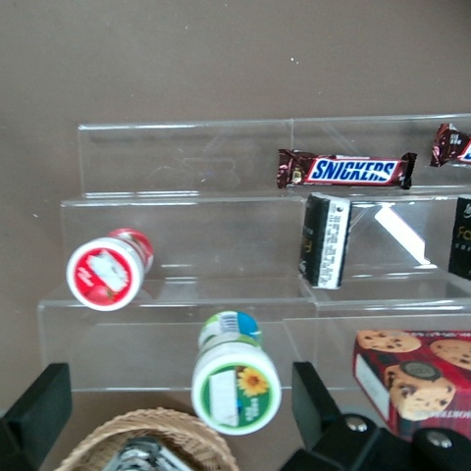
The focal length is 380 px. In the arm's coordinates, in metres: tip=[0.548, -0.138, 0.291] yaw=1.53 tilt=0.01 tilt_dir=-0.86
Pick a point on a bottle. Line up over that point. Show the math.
Bottle: pixel (234, 375)
Where the gripper would land: (202, 246)
Gap right in the image: about 0.024 m
Gap up in the image: about -0.041 m
Image right, in the arm's axes = (cos(yaw), sin(yaw)) = (cos(1.53), sin(1.53)) = (0.041, 0.999)
Image up, in the arm's axes = (-sin(yaw), cos(yaw)) = (-0.999, 0.041)
Move = gap right * image right + gap up * image up = 0.024 * (0.041, 0.999) + (-0.041) * (-0.999, 0.041) = (0.042, 0.022) m
New position = tip + move = (0.548, -0.138) + (0.042, 0.022) = (0.590, -0.116) m
Length of the move = sqrt(0.042^2 + 0.022^2) = 0.047 m
Lined up already (within 0.02 m)? 0.047 >= 0.02, so no
